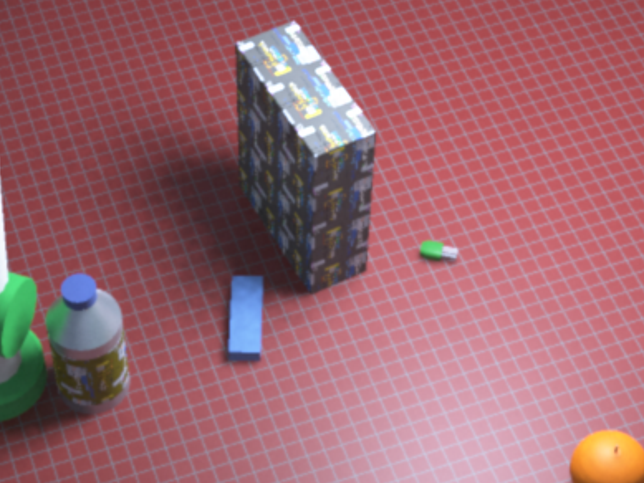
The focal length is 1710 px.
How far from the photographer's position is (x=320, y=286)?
1.649 meters

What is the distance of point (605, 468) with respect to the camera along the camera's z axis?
1.477 metres

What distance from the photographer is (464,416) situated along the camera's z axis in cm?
157.5

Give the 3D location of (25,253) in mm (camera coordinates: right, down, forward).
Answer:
(-291, 12, 1675)

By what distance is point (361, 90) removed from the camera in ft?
5.948

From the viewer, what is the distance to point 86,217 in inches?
67.08

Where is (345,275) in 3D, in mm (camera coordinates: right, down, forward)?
(22, 33, 1656)

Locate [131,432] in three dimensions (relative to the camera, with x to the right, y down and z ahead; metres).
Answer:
(-0.173, 0.174, 1.557)

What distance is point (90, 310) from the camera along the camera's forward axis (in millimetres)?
1473

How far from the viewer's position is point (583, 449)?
1496 millimetres

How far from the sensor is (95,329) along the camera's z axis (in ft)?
4.854

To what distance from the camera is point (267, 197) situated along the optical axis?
1658mm
